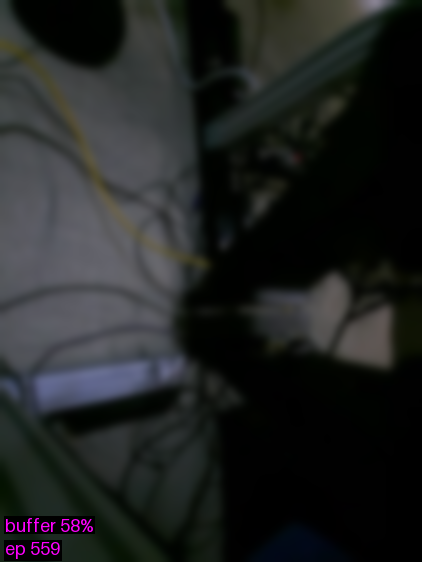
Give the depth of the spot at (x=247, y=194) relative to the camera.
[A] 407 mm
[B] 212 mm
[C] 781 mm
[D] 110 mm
[C]
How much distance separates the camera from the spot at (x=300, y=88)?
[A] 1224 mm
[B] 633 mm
[B]
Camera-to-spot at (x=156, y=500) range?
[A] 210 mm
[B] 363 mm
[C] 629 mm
[C]
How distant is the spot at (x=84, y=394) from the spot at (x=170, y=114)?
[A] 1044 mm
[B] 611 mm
[B]
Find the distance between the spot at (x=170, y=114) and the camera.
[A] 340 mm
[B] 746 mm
[B]
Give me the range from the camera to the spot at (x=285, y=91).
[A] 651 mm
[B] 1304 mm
[A]
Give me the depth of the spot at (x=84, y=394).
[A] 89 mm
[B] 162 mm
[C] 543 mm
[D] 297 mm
[C]
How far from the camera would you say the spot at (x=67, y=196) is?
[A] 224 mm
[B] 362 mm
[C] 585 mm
[C]
